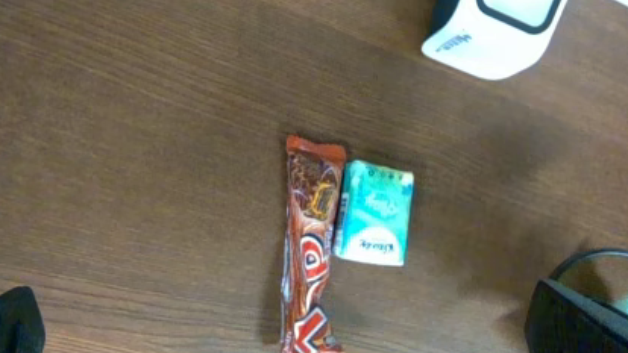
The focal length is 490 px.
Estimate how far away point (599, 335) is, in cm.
7.4
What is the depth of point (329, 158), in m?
0.40
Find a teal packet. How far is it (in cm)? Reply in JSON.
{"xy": [379, 187], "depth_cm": 38.1}
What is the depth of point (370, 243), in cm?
37.4
